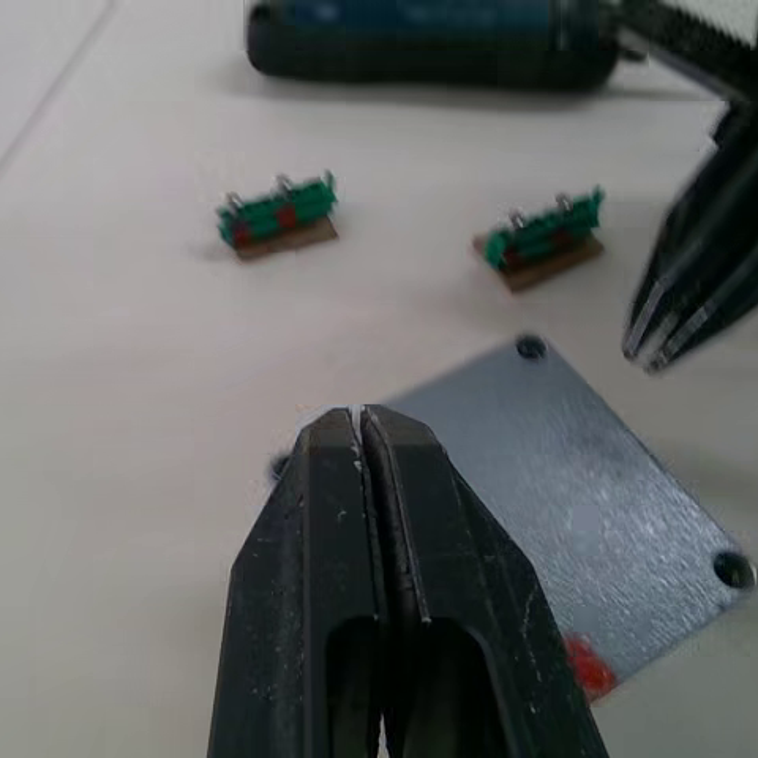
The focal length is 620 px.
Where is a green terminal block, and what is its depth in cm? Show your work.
Position in the image: (553, 232)
Opposite edges: (484, 252), (598, 210)
Size in pixels = sqrt((598 - 484)**2 + (252 - 210)**2) = 121 px
True size ~ 4.4 cm
Distance from the camera = focal length * true size / size in pixels = 620 * 4.4 / 121 = 22.5 cm
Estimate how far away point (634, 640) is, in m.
0.126
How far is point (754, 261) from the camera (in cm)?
13.4
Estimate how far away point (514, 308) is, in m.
0.212
